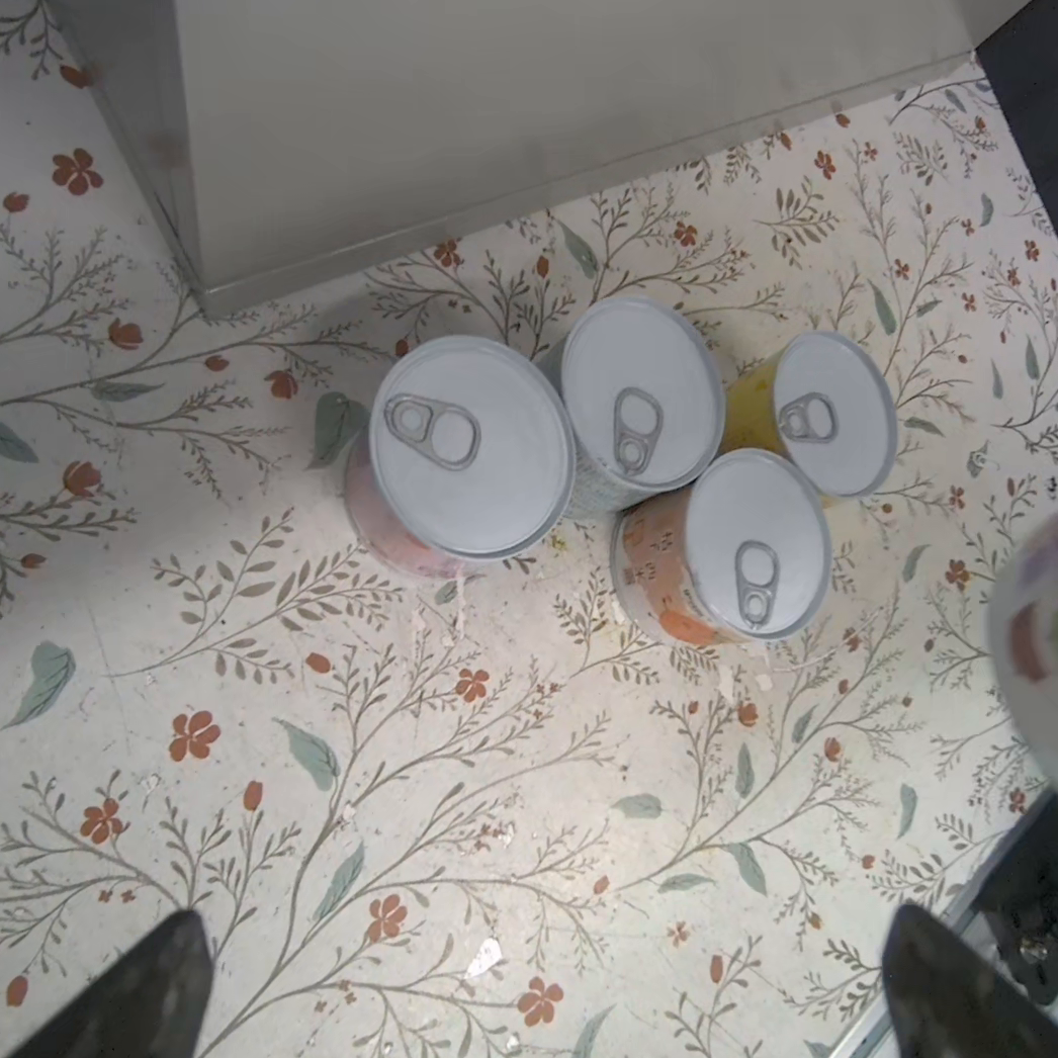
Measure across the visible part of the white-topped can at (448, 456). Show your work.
Actual size ≈ 7.3 cm
Edges: (370, 420), (564, 509)
Size in the image = sqrt((564 - 370)^2 + (509 - 420)^2) = 213 px
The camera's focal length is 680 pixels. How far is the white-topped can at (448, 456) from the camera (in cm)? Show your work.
Depth = focal length * actual size / size in the image = 680 * 7.3 / 213 = 23.3 cm
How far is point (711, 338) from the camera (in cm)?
36.7
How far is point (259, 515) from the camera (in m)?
0.263
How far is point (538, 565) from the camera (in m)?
0.307
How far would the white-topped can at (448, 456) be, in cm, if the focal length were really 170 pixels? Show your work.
Depth = focal length * actual size / size in the image = 170 * 7.3 / 213 = 5.8 cm
